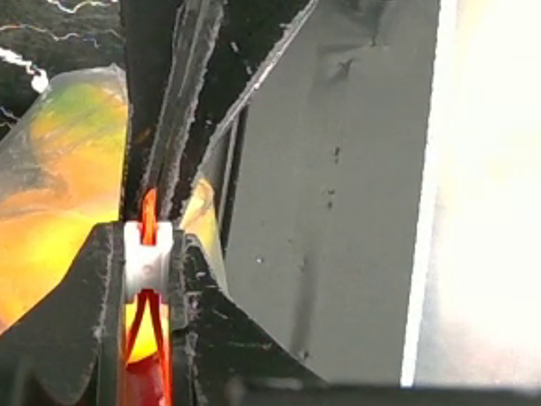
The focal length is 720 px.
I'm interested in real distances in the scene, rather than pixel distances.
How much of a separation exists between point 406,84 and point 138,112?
35.3 cm

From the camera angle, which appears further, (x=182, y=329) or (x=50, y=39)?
(x=50, y=39)

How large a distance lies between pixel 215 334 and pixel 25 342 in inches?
0.94

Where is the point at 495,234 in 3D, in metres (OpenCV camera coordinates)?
(0.140, 0.019, 0.484)

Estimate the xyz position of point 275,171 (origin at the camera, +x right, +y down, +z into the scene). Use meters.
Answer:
(0.002, -0.019, 0.432)

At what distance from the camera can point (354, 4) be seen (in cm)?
45.6

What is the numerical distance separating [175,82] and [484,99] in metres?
0.393

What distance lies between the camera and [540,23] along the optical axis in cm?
50.9

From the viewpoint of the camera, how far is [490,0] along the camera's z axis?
0.495 meters

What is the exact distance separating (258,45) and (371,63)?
0.343 meters

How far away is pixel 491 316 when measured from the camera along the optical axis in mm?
480

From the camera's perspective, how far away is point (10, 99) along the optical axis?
37.9 centimetres

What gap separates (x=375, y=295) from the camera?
45.0cm

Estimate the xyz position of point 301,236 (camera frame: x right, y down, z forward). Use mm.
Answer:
(17, 19, 435)

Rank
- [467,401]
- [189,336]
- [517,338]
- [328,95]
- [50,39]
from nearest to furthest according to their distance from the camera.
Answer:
[467,401]
[189,336]
[50,39]
[328,95]
[517,338]

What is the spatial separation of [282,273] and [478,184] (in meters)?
0.145

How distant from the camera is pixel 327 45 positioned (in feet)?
1.469

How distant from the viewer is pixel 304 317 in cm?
43.3

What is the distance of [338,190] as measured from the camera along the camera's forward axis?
445 millimetres

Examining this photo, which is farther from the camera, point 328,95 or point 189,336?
point 328,95

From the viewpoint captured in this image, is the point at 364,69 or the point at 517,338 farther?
the point at 517,338

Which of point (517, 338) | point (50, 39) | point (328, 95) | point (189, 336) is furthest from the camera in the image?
point (517, 338)
